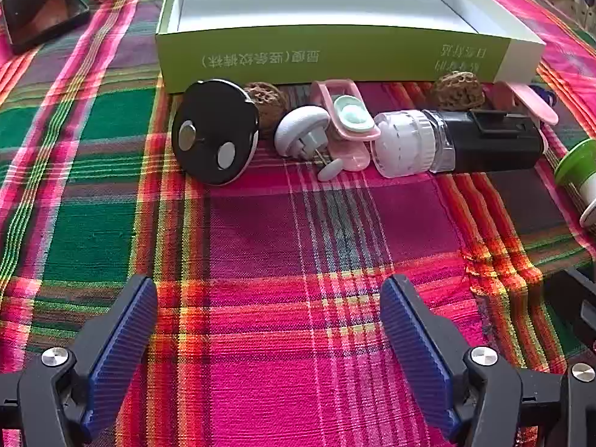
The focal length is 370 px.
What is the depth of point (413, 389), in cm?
8.0
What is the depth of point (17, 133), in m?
0.180
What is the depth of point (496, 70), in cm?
22.4
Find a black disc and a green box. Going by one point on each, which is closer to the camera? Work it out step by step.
Black disc: pixel (230, 118), depth ~ 14.5 cm
Green box: pixel (263, 36), depth ~ 18.2 cm
Depths: 14.5 < 18.2
Closer: black disc
